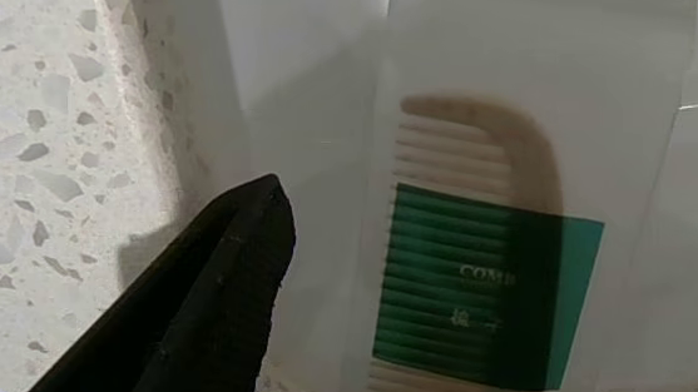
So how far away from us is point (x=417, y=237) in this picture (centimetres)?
Somewhere near 11.3 cm.
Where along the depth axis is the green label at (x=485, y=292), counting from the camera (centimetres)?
Estimated at 11.3 cm.
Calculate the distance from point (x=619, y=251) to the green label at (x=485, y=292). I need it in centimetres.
Straight line: 2.0 cm.
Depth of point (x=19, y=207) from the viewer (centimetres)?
The camera is 12.7 cm from point (x=19, y=207).
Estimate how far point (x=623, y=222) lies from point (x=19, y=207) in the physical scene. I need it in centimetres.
Roughly 8.5 cm.
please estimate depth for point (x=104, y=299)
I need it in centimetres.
I'd estimate 13.0 cm.
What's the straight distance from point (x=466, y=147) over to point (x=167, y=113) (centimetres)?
Around 4.3 cm, point to point.
